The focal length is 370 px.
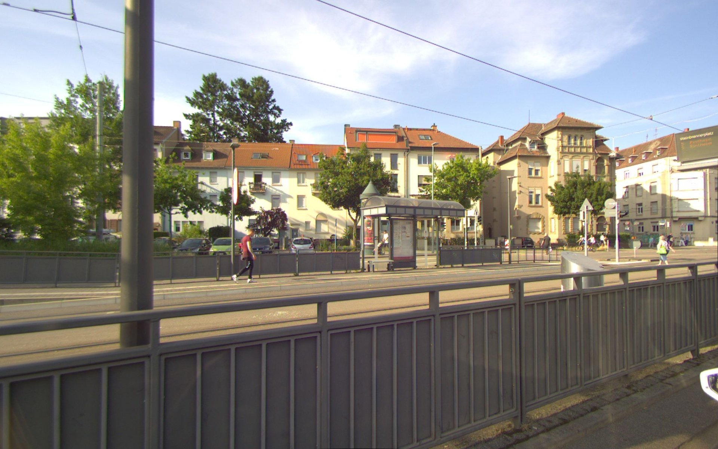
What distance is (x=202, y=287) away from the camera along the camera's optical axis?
9.68 m

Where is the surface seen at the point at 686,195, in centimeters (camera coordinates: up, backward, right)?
(490, -6005, 5286)

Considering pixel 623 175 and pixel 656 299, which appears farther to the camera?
pixel 623 175

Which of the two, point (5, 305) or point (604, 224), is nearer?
point (5, 305)

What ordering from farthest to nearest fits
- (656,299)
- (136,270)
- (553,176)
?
(553,176), (136,270), (656,299)

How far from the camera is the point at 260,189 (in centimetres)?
4729

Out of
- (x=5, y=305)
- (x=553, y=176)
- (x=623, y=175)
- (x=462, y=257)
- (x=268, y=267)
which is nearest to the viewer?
(x=5, y=305)

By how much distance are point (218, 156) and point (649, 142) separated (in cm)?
7591

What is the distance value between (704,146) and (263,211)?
39179 millimetres

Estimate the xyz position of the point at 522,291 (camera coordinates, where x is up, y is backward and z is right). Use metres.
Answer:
(-1.64, -9.85, 4.32)

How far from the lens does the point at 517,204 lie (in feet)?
169

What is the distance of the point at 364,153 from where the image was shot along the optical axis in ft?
130

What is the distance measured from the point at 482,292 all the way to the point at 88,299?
9591 mm

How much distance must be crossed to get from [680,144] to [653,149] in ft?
242

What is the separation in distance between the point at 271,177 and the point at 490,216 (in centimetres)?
3305

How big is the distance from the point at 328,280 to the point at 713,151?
965cm

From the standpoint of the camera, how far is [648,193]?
213 feet

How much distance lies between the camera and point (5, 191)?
18.3 m

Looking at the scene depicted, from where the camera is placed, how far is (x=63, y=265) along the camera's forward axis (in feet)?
34.4

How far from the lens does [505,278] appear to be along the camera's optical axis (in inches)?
507

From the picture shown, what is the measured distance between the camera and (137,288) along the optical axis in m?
9.53

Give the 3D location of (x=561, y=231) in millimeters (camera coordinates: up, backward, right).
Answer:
(-561, -49836, 26968)

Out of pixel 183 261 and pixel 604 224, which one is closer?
pixel 183 261
